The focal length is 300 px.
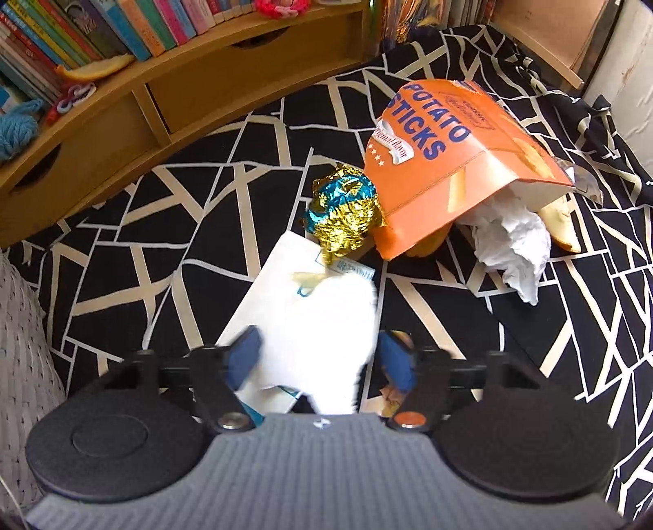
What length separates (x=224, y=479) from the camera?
0.041m

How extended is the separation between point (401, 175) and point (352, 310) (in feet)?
0.273

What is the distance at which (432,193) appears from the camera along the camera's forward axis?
155 mm

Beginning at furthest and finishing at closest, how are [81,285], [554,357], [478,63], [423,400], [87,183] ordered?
[478,63], [87,183], [81,285], [554,357], [423,400]

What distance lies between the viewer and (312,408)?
0.147m

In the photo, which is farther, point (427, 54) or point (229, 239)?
point (427, 54)

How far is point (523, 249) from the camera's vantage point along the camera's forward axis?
5.84 inches

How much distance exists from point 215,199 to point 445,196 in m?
0.159

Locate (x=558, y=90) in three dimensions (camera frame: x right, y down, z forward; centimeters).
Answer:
(30.5, -22.4, 25.8)

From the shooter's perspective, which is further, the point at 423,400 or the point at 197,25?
the point at 197,25

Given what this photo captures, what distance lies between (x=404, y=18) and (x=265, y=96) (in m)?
0.182

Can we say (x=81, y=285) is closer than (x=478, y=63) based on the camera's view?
Yes

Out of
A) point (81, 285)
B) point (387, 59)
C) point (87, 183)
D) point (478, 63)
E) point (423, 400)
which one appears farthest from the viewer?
point (478, 63)

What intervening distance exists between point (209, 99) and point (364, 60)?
0.579 feet

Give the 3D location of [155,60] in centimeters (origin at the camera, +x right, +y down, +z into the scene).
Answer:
(-14.0, -16.8, 18.2)

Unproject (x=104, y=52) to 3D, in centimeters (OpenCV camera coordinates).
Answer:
(-20.3, -19.4, 17.1)

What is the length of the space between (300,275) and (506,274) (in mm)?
128

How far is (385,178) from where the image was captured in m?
0.175

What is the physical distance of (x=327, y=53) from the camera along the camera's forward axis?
0.273 metres

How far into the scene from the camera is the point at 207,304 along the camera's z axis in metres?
0.180

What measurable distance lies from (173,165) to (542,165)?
0.281 m

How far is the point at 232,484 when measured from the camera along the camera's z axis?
0.131ft

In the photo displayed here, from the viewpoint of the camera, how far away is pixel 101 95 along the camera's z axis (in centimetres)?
16.6
